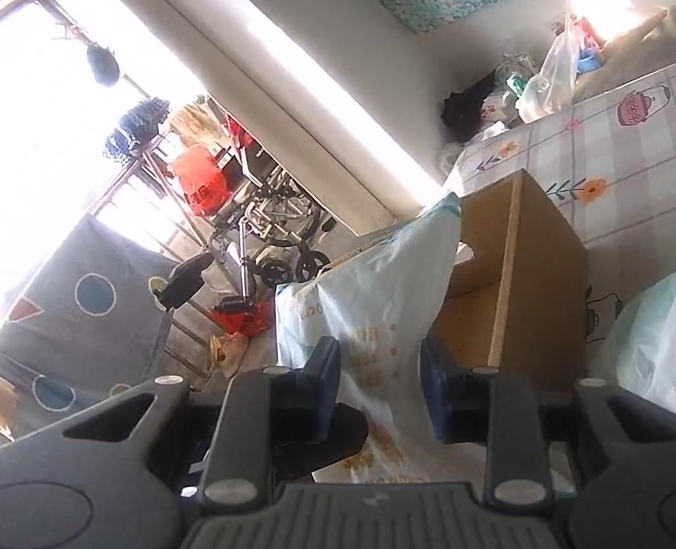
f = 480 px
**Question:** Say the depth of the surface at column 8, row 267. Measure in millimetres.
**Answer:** around 2261 mm

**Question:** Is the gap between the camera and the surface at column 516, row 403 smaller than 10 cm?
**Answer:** yes

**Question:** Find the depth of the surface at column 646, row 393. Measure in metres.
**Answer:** around 0.21 m

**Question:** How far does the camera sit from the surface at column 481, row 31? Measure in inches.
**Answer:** around 71 in

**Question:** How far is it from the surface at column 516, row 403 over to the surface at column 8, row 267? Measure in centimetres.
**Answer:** around 286 cm

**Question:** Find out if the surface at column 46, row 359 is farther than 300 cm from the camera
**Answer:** no

